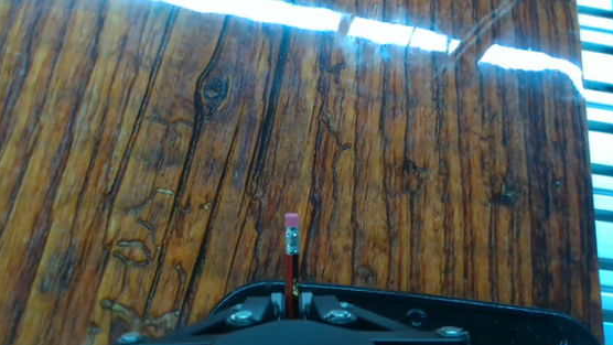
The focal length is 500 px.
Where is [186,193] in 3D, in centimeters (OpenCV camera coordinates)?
(-8.9, 1.6, 37.1)

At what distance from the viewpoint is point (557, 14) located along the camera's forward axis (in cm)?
46.8

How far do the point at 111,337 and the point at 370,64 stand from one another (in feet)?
0.951

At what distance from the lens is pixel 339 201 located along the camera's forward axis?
0.386 meters

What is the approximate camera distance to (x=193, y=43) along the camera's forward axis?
40.8 cm

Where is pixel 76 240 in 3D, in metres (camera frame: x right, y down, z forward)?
(-0.162, 0.048, 0.352)

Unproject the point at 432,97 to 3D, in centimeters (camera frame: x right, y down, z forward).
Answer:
(10.7, -6.4, 42.4)

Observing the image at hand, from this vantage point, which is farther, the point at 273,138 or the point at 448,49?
the point at 448,49

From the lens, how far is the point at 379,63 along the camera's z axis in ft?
1.401

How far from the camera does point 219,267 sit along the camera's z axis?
0.359 metres

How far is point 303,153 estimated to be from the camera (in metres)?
0.394

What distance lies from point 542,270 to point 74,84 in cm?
39.2

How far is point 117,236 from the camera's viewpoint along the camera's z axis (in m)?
0.355

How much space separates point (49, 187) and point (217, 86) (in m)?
0.146

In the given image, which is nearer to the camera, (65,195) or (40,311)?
(40,311)

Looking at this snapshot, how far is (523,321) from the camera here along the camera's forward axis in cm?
36.6

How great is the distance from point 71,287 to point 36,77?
0.163 meters

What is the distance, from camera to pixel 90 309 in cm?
34.0

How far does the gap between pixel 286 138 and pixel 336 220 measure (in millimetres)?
77

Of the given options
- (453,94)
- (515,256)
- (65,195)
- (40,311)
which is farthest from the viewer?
(453,94)

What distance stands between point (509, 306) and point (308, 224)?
15.9 centimetres

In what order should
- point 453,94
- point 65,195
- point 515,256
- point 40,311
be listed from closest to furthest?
point 40,311
point 65,195
point 515,256
point 453,94

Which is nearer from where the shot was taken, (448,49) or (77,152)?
(77,152)
